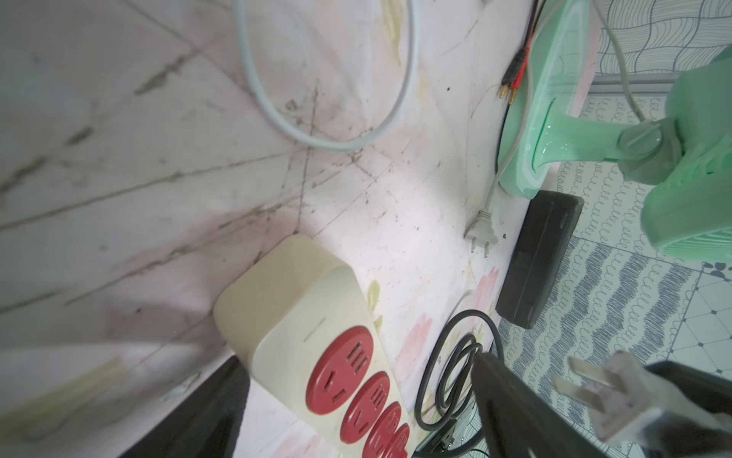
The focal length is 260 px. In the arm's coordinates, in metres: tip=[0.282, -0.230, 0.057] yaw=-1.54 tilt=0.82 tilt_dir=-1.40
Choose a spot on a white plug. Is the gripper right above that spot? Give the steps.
White plug: at (634, 401)
Where the gripper would land: (342, 352)
Offset right in the image ~ 0.049 m
Offset up in the image ~ 0.001 m
Image right, in the arm's axes = (cos(yaw), sin(yaw)) = (cos(-1.54), sin(-1.54)) = (0.031, -1.000)
Image up, in the arm's axes = (-sin(yaw), cos(yaw)) = (1.000, 0.031)
Move = offset right * image right + offset up * image up = 0.049 * (0.031, -1.000) + 0.001 * (1.000, 0.031) = (0.003, -0.049) m
Goal = tip + move = (0.282, -0.230) + (0.003, -0.049) = (0.285, -0.279) m
Distance to move = sqrt(0.003**2 + (-0.049)**2) = 0.049 m
Lined up (within 0.02 m)? 0.049 >= 0.02, so no
